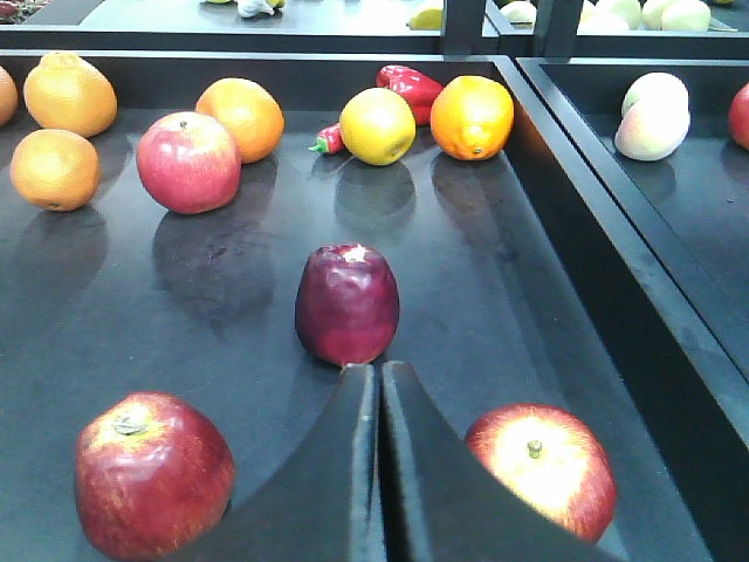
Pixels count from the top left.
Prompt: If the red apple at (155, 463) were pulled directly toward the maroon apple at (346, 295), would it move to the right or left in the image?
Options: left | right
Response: right

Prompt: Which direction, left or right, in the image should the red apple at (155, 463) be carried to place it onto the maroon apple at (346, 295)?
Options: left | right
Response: right

